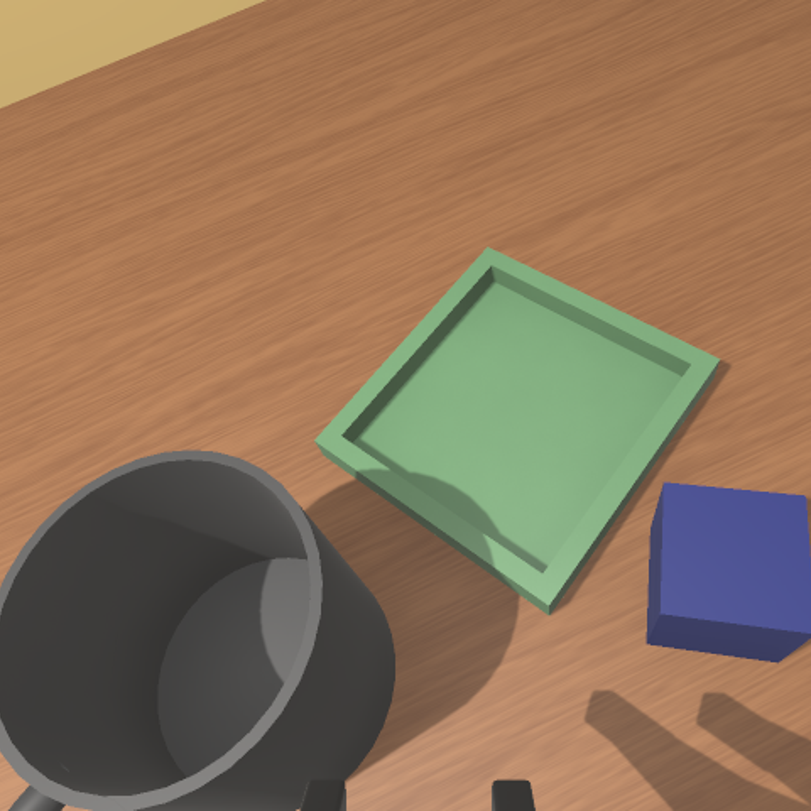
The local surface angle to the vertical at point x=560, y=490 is 90 deg.
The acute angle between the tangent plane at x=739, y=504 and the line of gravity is 90 deg.
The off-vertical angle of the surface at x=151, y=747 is 0 deg.
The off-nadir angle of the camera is 32 deg.
